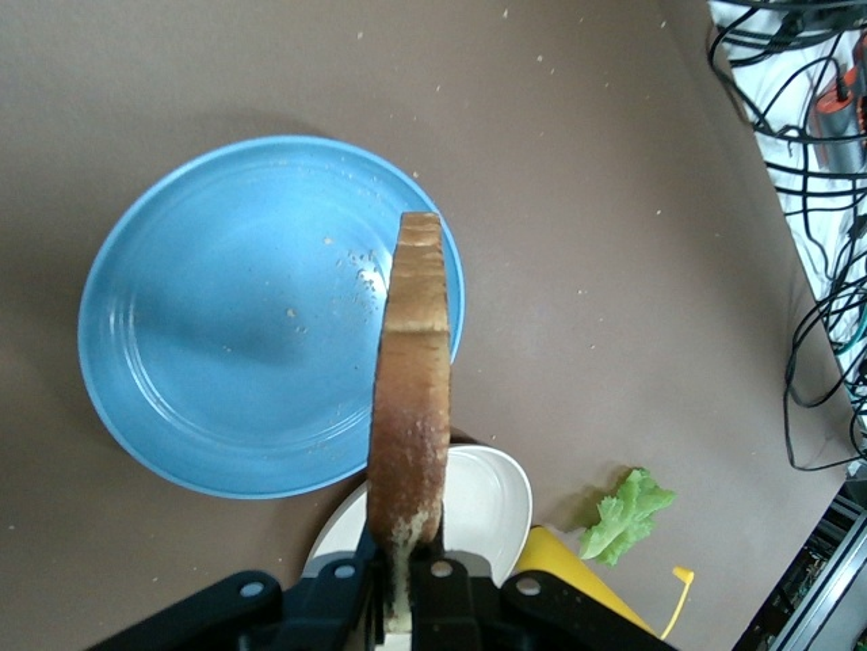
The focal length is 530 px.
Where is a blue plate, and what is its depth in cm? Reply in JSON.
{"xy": [233, 301], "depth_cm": 27.0}
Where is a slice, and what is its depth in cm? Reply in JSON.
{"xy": [408, 457], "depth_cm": 11.3}
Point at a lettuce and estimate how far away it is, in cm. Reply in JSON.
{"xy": [627, 522], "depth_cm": 55.0}
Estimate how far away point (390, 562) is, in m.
0.126
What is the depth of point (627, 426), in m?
0.529
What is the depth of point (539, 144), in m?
0.346
